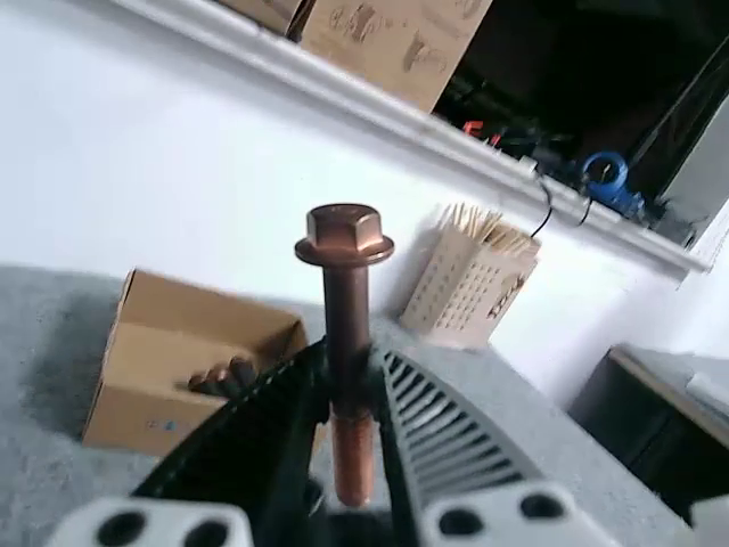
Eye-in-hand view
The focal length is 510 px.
Guess how far the spot at pixel (635, 529) is from the lens. 19.7 inches
How far is the spot at pixel (635, 529) from the spot at pixel (169, 328)? 18.9 inches
is the spot at pixel (169, 328) more distant from the lens than the spot at pixel (722, 276)
(Y/N) N
Can you tell how far the spot at pixel (531, 122) is from the camera? 26.1 inches
Please identify which of the spot at pixel (278, 312) and the spot at pixel (504, 91) is nearest the camera. the spot at pixel (278, 312)
